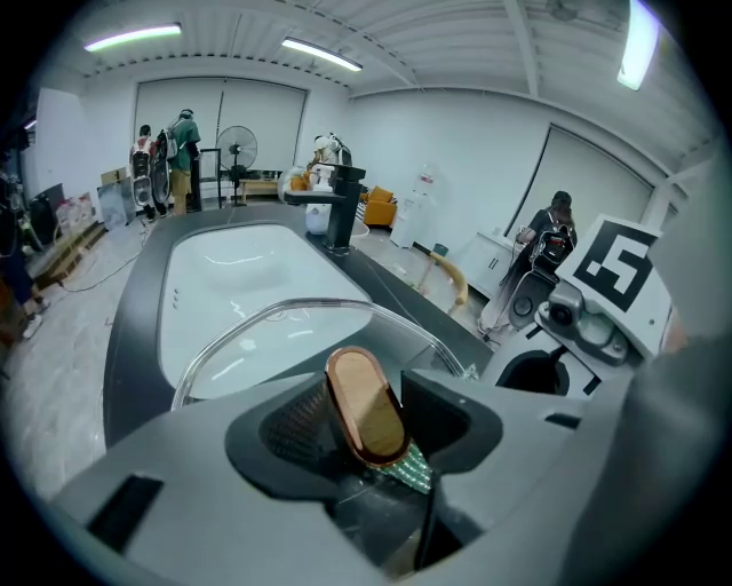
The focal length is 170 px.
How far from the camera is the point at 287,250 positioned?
0.396 metres

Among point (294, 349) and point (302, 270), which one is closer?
point (294, 349)

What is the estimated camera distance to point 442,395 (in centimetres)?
6.2

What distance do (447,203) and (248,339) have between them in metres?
2.969

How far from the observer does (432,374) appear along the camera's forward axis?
0.082 meters

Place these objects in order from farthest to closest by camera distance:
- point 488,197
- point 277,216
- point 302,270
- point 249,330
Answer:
point 488,197, point 277,216, point 302,270, point 249,330

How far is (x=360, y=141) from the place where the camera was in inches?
122.58

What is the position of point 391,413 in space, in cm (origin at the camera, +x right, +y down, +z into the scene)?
(1.7, 7.7, 9.3)

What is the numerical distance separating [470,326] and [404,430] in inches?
73.61

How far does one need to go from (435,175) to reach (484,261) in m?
1.546

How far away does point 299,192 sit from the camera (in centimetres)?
27.0

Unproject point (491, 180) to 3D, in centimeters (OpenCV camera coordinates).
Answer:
(176.9, -153.2, 183.6)

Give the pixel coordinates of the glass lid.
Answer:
(310, 345)

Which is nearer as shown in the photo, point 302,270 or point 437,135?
point 302,270

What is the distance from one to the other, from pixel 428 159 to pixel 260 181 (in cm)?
321.6

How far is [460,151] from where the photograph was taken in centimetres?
197.5

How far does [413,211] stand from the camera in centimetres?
245.4

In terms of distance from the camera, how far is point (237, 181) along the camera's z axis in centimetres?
261.9
